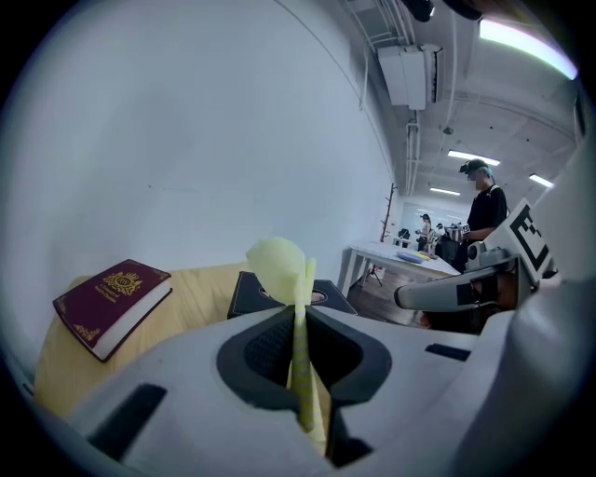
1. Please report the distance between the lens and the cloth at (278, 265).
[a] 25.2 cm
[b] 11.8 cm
[b] 11.8 cm
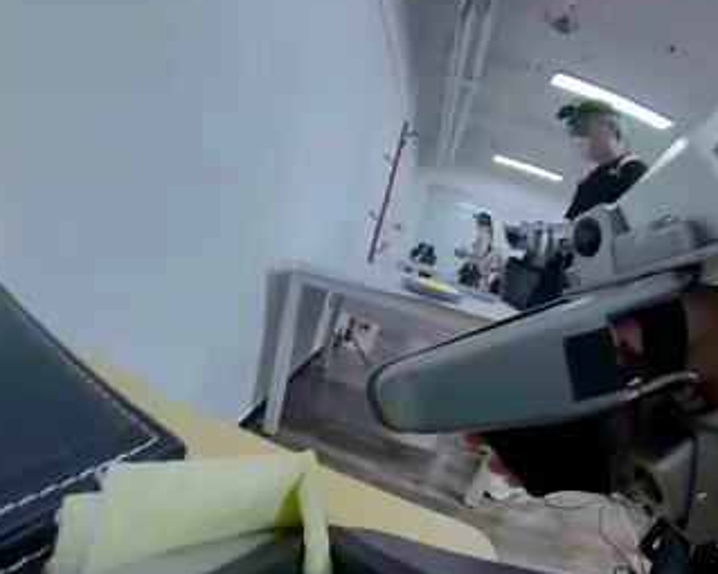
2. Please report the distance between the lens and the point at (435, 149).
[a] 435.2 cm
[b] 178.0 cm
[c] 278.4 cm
[a] 435.2 cm
